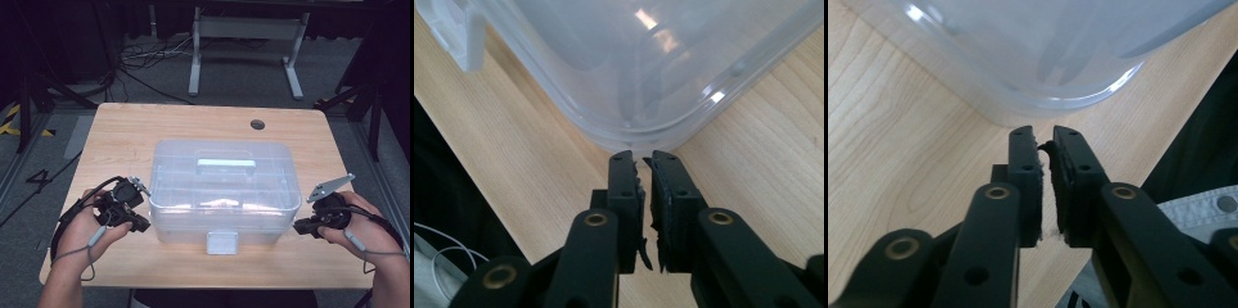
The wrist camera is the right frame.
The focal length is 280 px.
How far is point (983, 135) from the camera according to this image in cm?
19.9

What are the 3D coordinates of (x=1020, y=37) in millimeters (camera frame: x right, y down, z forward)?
(-9, -85, 204)

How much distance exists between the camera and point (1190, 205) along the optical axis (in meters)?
0.256

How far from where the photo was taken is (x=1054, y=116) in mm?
209

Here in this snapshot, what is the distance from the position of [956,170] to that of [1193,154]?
24.9 centimetres

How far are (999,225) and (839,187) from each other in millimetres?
168

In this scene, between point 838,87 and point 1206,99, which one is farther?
point 1206,99

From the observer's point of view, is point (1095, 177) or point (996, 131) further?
point (996, 131)

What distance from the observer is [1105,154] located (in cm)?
21.8

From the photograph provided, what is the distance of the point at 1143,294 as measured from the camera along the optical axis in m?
0.054

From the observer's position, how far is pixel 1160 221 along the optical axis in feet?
0.214

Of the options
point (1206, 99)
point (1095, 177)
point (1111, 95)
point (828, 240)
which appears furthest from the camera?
point (1206, 99)

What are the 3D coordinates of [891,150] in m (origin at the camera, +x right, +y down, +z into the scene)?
(-0.097, -0.002, 0.186)

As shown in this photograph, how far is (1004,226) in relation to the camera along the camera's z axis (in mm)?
64

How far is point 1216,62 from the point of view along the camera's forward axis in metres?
0.239

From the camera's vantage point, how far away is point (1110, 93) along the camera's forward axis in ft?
0.719

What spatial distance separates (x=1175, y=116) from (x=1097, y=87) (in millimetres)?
71

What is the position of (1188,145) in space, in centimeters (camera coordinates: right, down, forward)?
(16.8, -0.9, 30.6)

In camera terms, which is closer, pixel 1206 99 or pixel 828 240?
pixel 828 240

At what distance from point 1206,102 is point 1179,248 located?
310 millimetres

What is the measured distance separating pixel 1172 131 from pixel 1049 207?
118 mm

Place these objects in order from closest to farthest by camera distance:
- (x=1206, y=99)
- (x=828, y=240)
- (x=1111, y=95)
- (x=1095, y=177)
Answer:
(x=1095, y=177), (x=828, y=240), (x=1111, y=95), (x=1206, y=99)

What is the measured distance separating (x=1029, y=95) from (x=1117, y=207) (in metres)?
0.148
